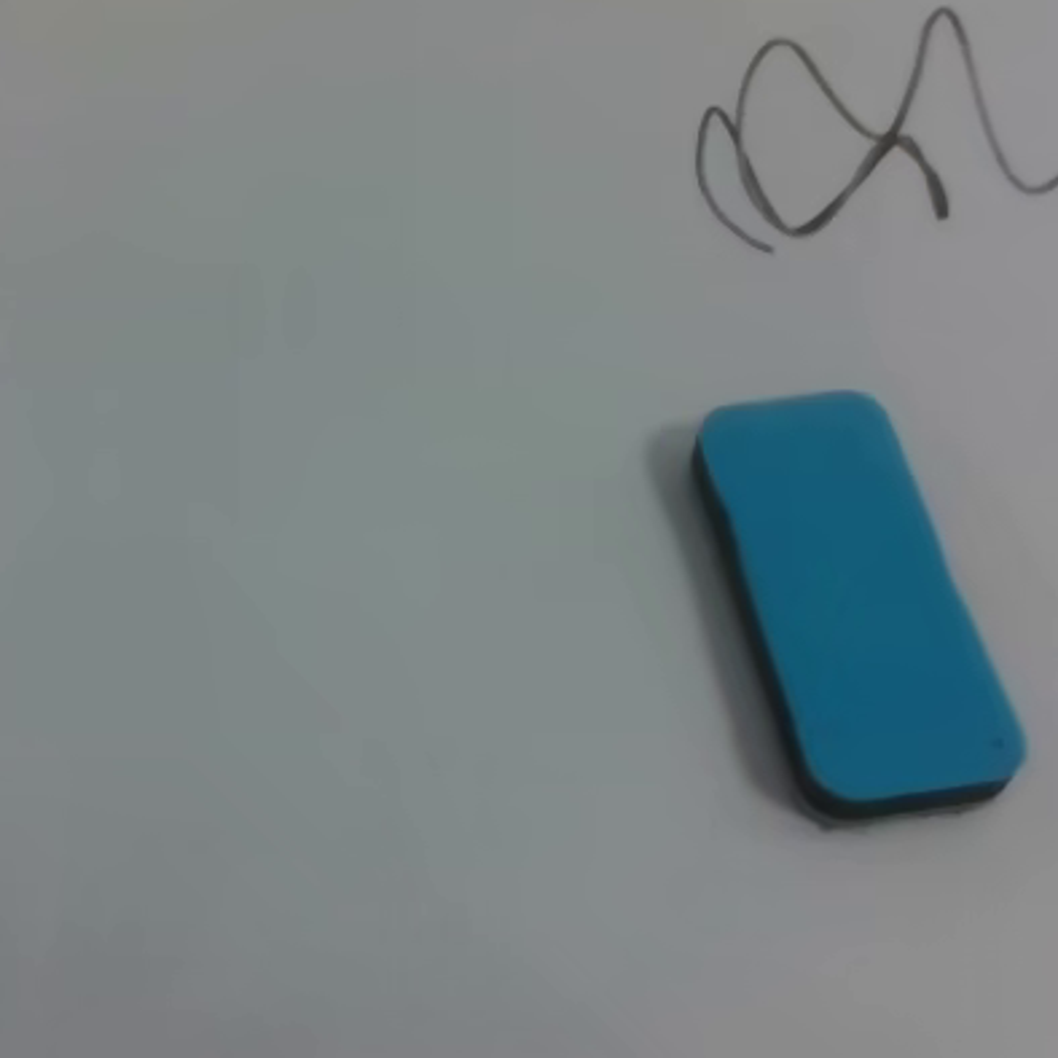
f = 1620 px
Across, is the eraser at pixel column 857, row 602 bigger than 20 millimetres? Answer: yes
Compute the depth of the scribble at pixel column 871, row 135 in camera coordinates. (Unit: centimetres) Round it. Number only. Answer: 42
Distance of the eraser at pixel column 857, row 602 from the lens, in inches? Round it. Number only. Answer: 13
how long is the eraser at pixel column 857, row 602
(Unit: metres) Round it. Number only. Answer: 0.10
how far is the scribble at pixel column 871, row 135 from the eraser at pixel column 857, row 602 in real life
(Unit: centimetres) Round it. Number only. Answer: 15
